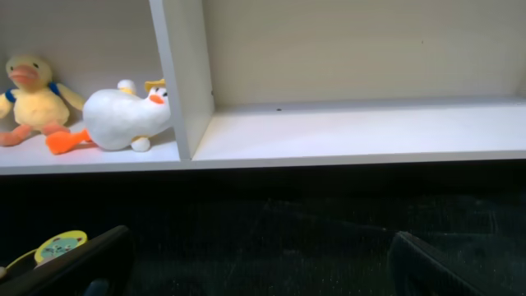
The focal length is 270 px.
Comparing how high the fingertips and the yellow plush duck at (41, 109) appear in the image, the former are lower.
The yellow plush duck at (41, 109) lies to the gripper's left.
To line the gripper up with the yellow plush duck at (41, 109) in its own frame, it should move 12.7 inches left and 2.2 inches down.
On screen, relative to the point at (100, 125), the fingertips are lower.
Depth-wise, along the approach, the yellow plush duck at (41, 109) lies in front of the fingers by 11.3 inches.
